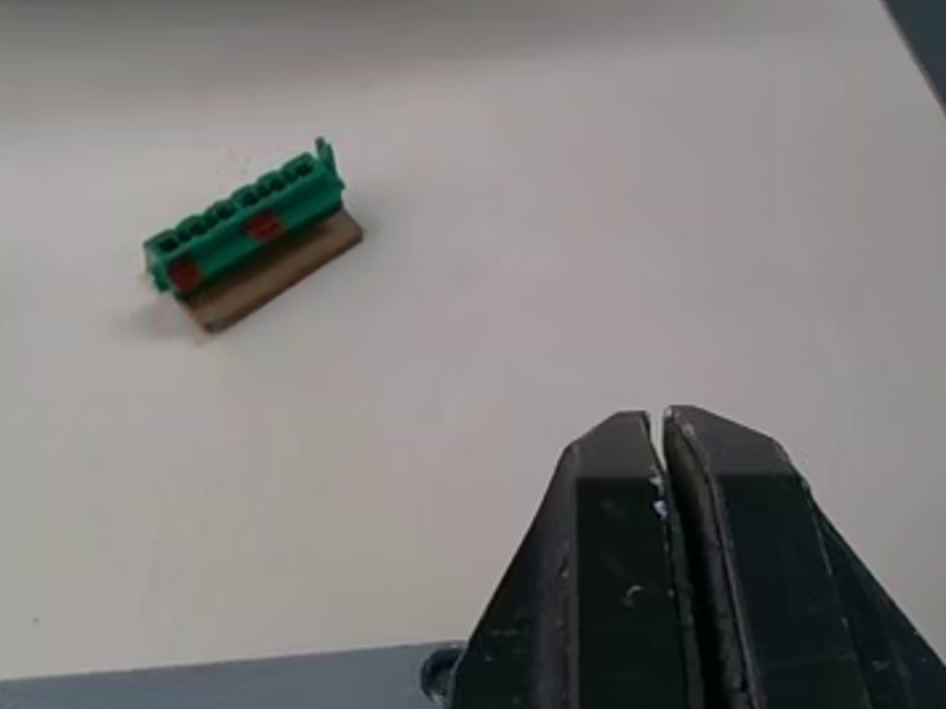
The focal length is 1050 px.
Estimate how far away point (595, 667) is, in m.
0.061
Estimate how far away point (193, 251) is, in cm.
21.8
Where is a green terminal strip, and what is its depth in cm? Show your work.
Position in the image: (291, 195)
Opposite edges: (152, 278), (334, 171)
Size in pixels = √((334 − 152)² + (278 − 171)²) = 211 px
True size ≈ 4.5 cm
Depth = focal length × true size ÷ size in pixels = 1050 × 4.5 ÷ 211 = 22.4 cm
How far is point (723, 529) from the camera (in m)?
0.072
